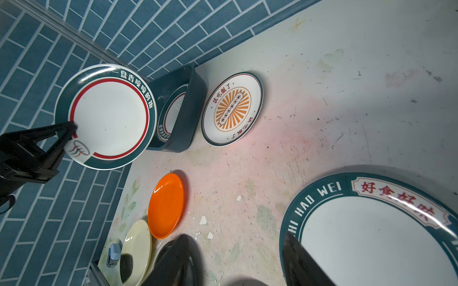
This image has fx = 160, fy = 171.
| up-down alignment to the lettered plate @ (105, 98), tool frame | 3.2 cm up |
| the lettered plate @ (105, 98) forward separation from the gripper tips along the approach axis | 24.7 cm |
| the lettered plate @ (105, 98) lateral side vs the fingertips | left |
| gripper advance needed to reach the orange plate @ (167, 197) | 27.5 cm |
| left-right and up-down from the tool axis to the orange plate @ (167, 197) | 17.2 cm to the left, 21.7 cm down |
